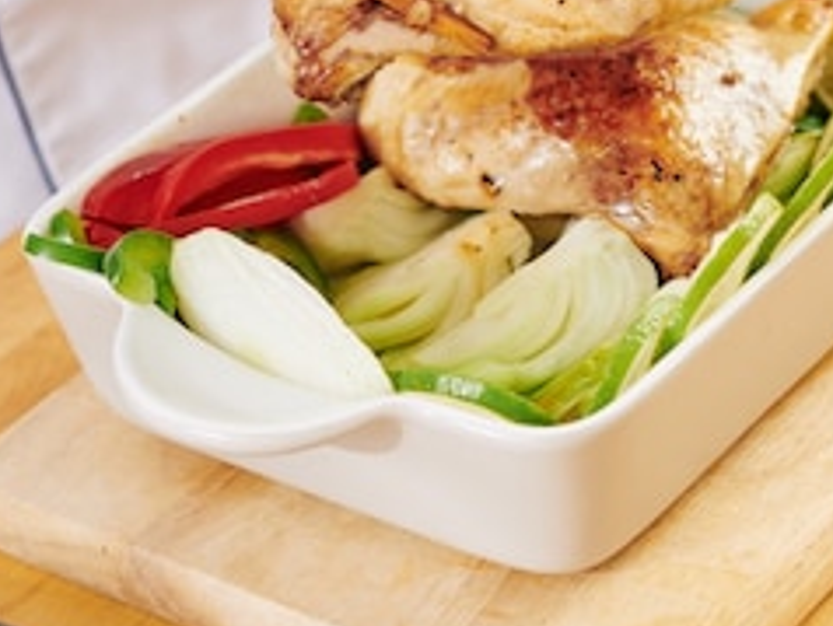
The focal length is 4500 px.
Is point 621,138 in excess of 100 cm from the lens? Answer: Yep
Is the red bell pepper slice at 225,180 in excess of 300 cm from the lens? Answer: Nope
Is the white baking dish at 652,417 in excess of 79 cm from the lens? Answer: Yep
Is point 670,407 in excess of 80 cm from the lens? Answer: Yep
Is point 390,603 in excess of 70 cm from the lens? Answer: Yep
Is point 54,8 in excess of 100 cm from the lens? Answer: Yep
